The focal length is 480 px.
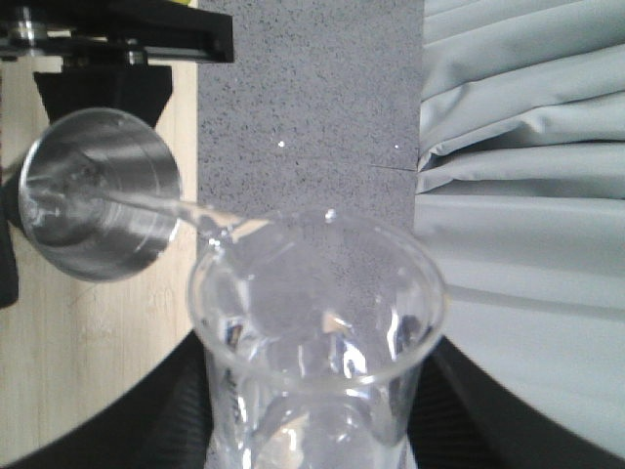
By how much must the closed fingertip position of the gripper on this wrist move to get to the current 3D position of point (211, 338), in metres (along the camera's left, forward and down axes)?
(0.023, -0.014, -0.007)

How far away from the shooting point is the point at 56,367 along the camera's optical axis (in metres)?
0.257

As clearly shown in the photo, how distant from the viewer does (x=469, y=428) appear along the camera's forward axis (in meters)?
0.074

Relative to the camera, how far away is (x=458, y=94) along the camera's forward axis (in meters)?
0.551

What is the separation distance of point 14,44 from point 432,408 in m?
0.129

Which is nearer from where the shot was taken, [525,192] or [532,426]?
[532,426]

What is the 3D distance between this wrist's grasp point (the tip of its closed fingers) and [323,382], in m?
0.014

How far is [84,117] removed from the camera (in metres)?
0.123

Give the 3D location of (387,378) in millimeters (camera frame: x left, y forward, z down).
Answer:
(-18, 121, 39)

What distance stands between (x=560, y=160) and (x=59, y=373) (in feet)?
1.454

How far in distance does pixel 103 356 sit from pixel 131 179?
172 millimetres

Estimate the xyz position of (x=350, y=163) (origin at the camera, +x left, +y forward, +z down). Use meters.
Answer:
(-0.034, 0.474, -0.060)

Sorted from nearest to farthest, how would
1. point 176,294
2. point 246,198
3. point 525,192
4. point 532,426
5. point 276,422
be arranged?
1. point 532,426
2. point 276,422
3. point 176,294
4. point 246,198
5. point 525,192

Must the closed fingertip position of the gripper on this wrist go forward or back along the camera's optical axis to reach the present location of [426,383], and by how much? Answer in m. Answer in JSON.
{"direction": "back", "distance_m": 0.022}

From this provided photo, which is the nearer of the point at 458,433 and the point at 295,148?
the point at 458,433

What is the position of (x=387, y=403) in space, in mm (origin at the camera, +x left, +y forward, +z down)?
(-18, 123, 46)

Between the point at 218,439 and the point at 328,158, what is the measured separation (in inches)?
13.95

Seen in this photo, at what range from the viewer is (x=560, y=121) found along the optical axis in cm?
45.1

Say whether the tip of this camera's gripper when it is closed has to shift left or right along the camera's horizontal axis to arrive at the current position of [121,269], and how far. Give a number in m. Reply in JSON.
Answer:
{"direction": "left", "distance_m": 0.056}

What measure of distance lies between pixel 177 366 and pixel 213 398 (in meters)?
0.016

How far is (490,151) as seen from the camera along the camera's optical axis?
20.18 inches

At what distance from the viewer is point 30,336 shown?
24.7cm

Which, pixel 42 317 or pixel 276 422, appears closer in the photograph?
pixel 276 422

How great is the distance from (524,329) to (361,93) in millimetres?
315

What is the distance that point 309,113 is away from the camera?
0.424 m

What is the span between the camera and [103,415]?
7.6 centimetres

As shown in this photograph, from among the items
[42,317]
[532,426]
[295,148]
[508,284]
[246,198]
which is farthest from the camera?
[508,284]
